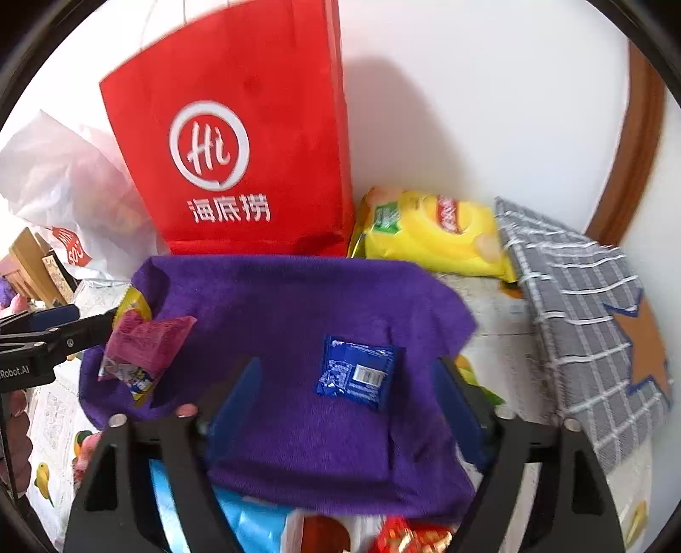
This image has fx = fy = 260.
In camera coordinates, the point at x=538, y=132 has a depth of 0.23 m.
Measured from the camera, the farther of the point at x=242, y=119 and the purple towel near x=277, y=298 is the purple towel near x=277, y=298.
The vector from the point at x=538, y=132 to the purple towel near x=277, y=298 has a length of 0.40 m.
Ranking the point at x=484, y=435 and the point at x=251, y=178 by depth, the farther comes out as the point at x=251, y=178.
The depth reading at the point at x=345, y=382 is 0.19 m.
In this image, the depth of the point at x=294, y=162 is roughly 0.18 m.
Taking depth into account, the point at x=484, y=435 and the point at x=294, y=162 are 0.20 m apart.
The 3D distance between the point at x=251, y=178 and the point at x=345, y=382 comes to 0.18 m.
